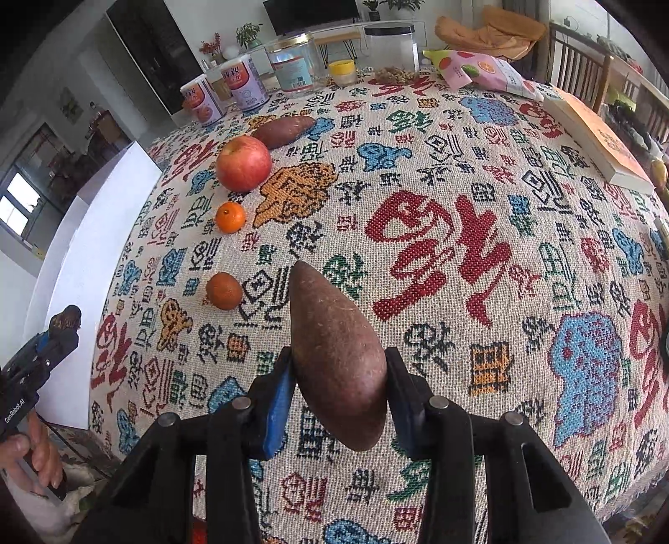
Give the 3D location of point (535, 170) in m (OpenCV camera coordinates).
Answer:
(0.217, -0.129, 0.198)

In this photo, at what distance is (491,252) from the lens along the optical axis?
0.578 ft

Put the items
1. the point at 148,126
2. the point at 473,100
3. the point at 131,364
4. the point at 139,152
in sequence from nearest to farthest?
the point at 131,364, the point at 473,100, the point at 139,152, the point at 148,126

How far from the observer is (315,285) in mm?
102

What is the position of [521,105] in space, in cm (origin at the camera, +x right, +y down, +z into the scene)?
(29.6, -29.5, 25.5)

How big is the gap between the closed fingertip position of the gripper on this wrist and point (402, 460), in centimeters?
8.2

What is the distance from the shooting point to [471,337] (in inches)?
6.10

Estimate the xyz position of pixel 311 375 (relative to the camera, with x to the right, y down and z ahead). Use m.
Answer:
(-0.009, 0.031, 0.088)

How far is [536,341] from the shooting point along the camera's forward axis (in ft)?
0.457

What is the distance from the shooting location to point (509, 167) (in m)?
0.204

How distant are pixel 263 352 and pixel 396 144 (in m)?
0.250

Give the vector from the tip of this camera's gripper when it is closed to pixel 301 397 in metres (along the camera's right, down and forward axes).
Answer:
(-0.026, 0.039, 0.035)

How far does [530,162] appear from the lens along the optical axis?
8.12 inches

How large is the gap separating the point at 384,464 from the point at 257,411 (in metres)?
0.112

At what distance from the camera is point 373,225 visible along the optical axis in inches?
8.32

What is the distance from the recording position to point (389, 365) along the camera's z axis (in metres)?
0.095

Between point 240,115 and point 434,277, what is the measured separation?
476mm

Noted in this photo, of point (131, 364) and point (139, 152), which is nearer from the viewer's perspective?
point (131, 364)

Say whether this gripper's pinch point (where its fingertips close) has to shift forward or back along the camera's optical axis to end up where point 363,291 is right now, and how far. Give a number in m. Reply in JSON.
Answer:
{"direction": "forward", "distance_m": 0.059}

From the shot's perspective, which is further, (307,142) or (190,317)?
(307,142)

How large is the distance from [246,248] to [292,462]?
0.189 metres

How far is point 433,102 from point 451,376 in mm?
362

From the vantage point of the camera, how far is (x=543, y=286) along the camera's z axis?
153mm

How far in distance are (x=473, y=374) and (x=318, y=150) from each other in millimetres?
280

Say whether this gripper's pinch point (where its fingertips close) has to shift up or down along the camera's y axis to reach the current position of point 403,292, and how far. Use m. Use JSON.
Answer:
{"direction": "up", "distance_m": 0.033}

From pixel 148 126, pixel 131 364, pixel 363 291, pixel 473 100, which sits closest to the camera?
pixel 363 291

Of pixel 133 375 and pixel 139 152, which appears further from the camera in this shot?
pixel 139 152
